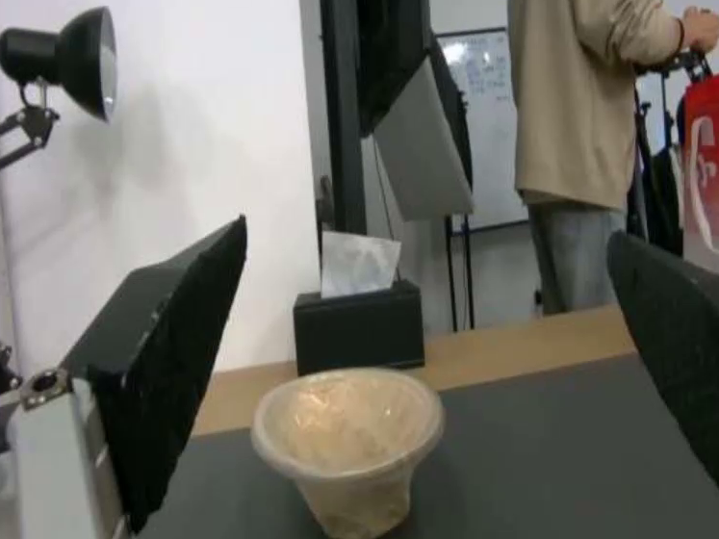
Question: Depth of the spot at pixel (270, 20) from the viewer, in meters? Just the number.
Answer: 0.853

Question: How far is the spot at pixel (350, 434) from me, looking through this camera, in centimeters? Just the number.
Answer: 46.1

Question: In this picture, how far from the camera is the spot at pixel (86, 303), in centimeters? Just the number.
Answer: 86.3

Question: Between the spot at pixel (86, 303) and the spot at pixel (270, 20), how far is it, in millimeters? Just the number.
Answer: 508

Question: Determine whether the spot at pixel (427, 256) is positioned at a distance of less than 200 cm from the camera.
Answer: No.

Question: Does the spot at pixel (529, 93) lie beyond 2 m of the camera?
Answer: No.

